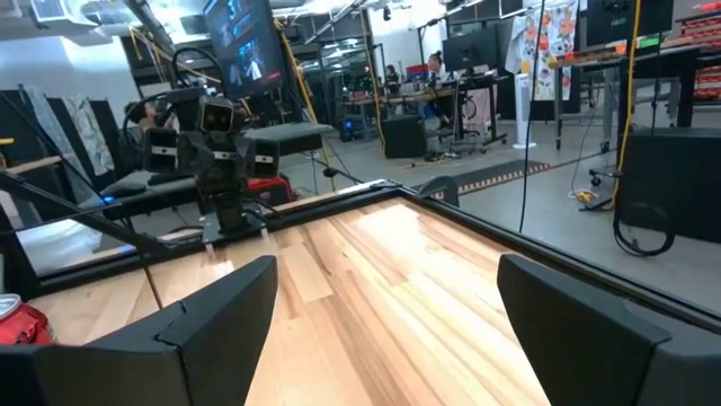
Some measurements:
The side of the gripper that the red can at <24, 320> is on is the left.
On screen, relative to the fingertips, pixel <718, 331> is lower.
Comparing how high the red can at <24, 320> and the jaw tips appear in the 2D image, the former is lower.
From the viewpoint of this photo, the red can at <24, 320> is 20.1 centimetres away.
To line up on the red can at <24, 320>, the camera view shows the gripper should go down.
